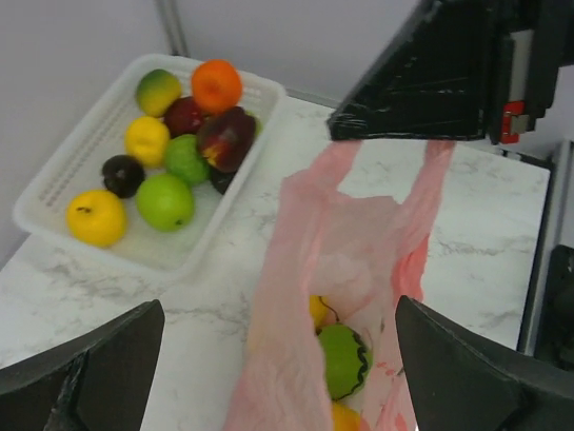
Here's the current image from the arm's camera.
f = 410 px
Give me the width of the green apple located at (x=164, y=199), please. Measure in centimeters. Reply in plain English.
Width-wise, the green apple located at (x=164, y=199) comes in at 8.0 centimeters.
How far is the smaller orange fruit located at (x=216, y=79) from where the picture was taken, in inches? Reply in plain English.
The smaller orange fruit located at (x=216, y=79) appears at a camera distance of 22.6 inches.
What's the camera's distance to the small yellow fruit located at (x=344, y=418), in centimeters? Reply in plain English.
The small yellow fruit located at (x=344, y=418) sits 44.0 centimeters from the camera.
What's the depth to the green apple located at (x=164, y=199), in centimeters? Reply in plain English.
The green apple located at (x=164, y=199) lies at roughly 55.3 centimeters from the camera.
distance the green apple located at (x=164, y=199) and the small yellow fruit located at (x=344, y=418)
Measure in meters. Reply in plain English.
The actual distance between the green apple located at (x=164, y=199) and the small yellow fruit located at (x=344, y=418) is close to 0.354 meters.
